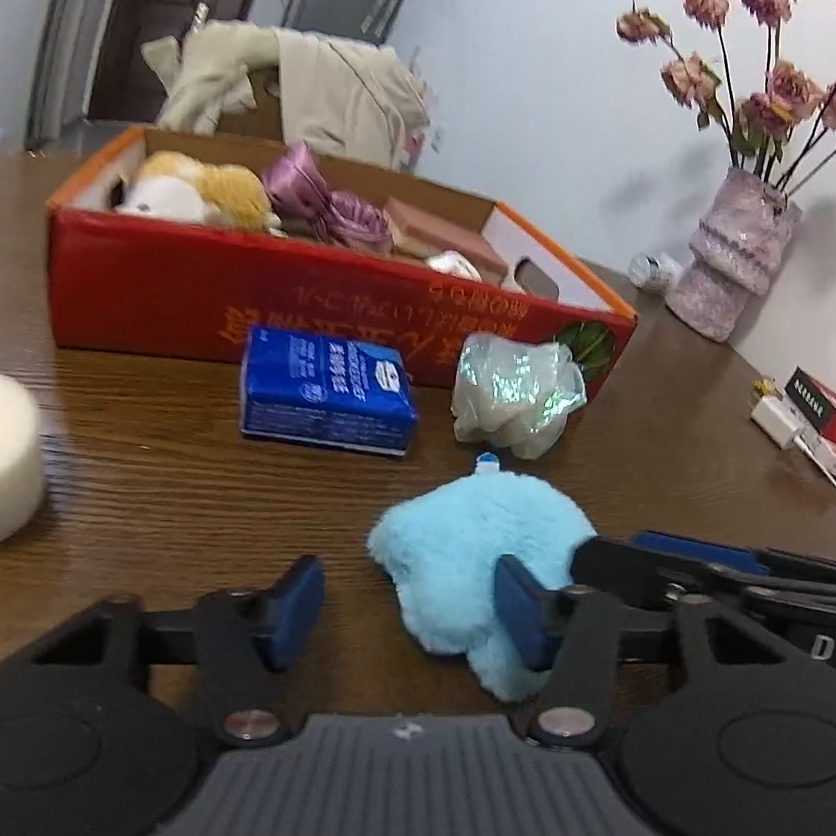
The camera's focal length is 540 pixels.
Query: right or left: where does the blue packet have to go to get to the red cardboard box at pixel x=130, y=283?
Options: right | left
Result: left
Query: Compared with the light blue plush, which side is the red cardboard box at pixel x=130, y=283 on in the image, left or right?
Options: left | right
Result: left
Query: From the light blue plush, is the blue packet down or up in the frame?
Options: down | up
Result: up
